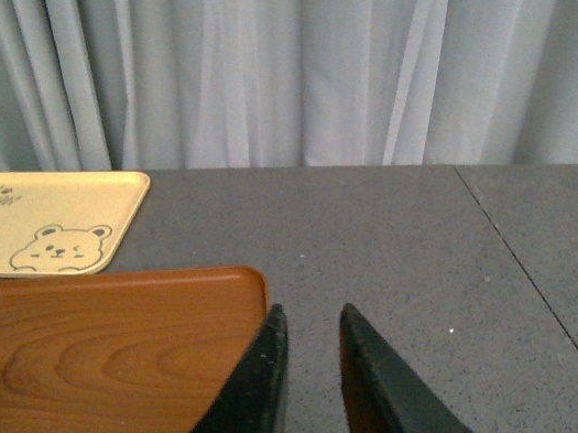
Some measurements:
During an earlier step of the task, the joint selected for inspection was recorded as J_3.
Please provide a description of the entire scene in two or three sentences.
A dark grey speckled surface extends towards a pale grey curtain that hangs in folds across the background. On the left lie a brown, flat, board-like or tray-like item and, behind it, a pale yellow one bearing the outline of a bear's face. Two dark, blurred gripper fingers are visible at the lower edge of the image.
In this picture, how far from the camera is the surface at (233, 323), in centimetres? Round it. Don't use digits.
forty-one centimetres
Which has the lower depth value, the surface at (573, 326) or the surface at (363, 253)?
the surface at (573, 326)
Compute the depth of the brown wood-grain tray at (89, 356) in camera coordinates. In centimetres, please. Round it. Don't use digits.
thirty-eight centimetres
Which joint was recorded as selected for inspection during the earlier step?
J_3
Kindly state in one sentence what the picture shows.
The picture shows a brown flat item and a pale yellow flat item with a bear design on a dark grey surface in front of a light curtain, with two dark gripper fingers in the foreground.
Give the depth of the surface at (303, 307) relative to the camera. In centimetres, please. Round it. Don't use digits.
forty-three centimetres
